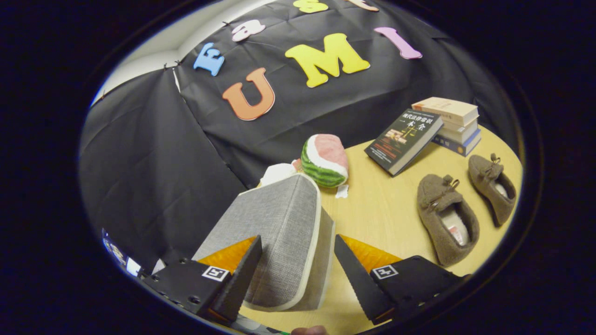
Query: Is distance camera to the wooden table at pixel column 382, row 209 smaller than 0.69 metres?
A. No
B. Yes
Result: B
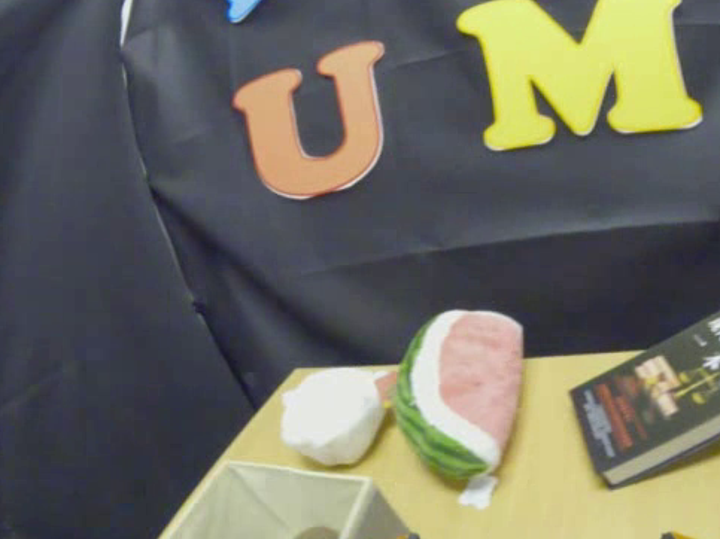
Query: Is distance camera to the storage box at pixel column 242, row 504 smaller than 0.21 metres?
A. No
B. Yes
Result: A
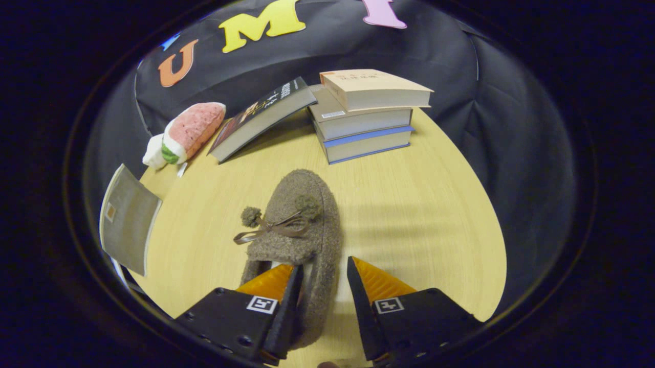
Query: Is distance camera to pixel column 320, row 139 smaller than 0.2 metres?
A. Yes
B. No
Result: B
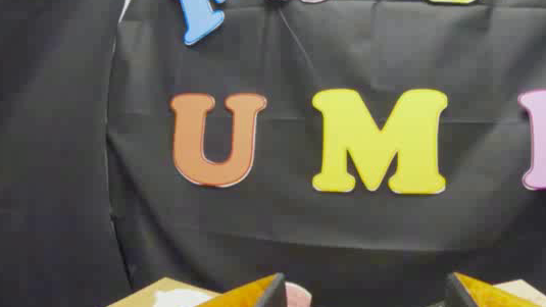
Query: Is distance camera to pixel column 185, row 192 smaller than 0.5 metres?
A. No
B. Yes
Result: A
